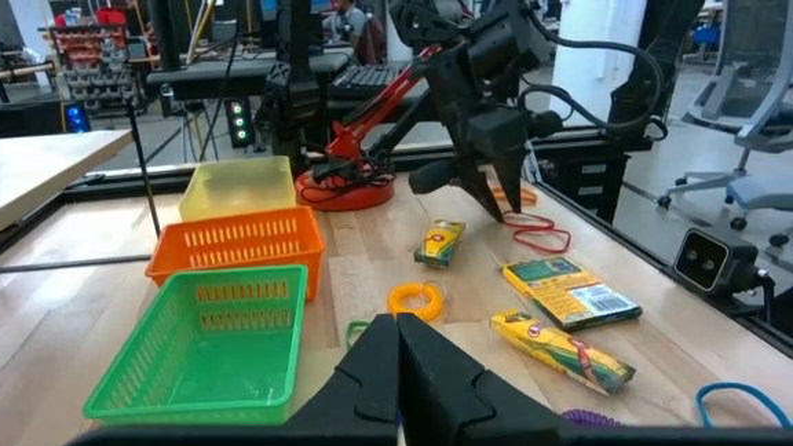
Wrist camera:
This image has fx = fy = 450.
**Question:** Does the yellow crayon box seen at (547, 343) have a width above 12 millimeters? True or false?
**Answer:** true

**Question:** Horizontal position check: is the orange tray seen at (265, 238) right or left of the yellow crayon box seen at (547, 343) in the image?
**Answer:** left

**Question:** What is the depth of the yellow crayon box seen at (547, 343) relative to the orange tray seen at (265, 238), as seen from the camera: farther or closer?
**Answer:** closer

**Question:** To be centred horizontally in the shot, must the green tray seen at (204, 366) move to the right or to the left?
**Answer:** right

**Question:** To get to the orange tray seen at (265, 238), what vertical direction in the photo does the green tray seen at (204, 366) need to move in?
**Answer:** up

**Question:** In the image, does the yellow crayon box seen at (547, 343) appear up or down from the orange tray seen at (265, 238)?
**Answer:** down

